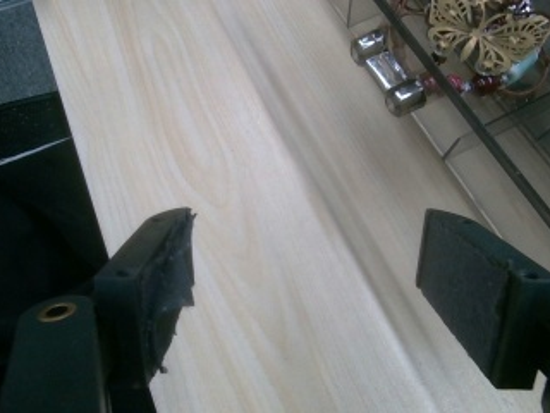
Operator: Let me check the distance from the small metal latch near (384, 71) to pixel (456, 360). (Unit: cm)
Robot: Approximately 13.3 cm
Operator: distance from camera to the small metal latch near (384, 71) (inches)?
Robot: Approximately 5.3 in
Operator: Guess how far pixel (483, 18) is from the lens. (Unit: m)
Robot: Approximately 0.142 m
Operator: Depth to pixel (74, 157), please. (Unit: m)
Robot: Approximately 0.324 m
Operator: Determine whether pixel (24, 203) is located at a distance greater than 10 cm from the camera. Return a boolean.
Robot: True
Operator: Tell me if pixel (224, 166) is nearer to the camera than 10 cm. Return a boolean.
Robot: False
